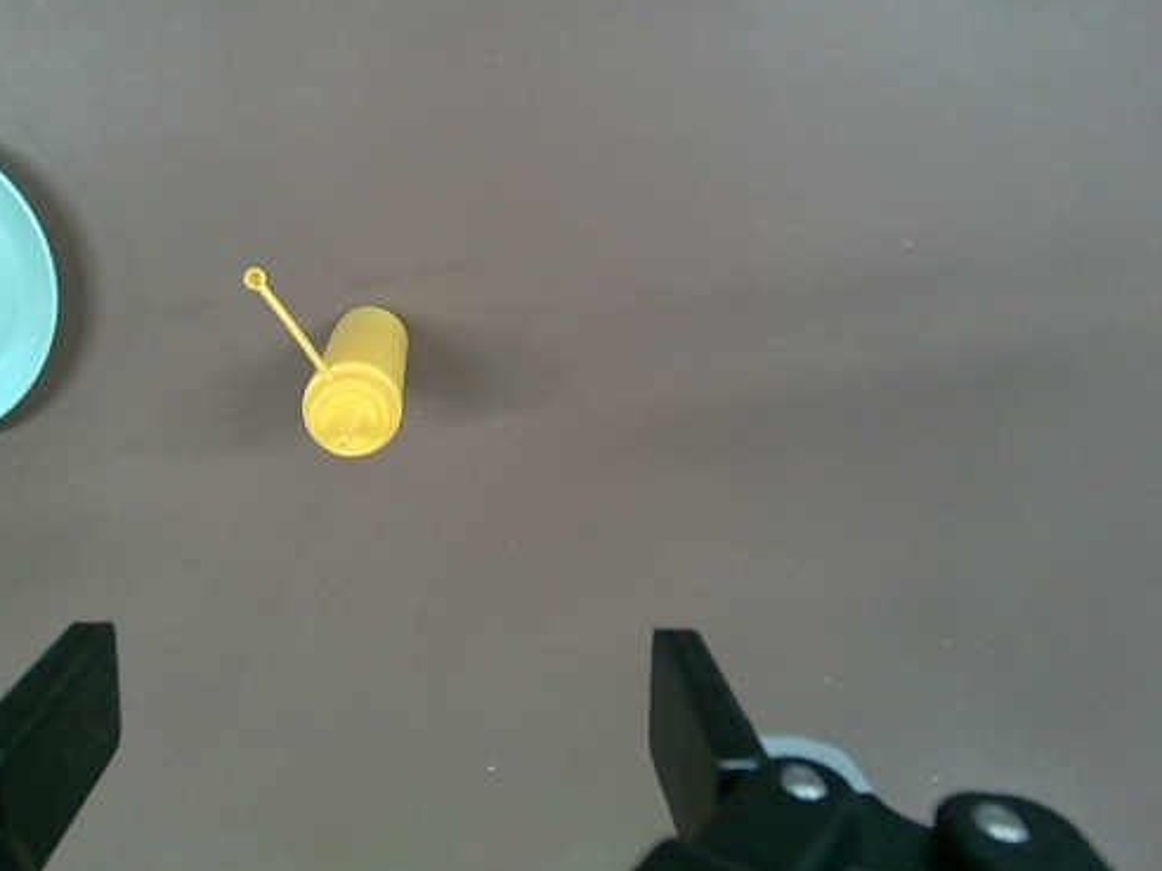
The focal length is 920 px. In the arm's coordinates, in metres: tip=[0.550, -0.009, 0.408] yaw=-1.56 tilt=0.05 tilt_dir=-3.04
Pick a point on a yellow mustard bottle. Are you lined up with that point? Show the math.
Yellow mustard bottle: pixel (357, 381)
Spot straight below the gripper: (425, 302)
Gap right in the picture: about -0.029 m
Gap up in the picture: about -0.015 m
Picture right, in the arm's axes = (cos(yaw), sin(yaw)) = (cos(-1.56), sin(-1.56)) = (0.011, -1.000)
Picture up, in the arm's axes = (-sin(yaw), cos(yaw)) = (1.000, 0.011)
Move = gap right * picture right + gap up * picture up = -0.029 * (0.011, -1.000) + (-0.015) * (1.000, 0.011) = (-0.015, 0.029) m
Target = tip + move = (0.550, -0.009) + (-0.015, 0.029) = (0.535, 0.020) m
Distance to move = sqrt((-0.015)^2 + 0.029^2) = 0.033 m
Lined up (within 0.02 m)? 0.033 >= 0.02, so no
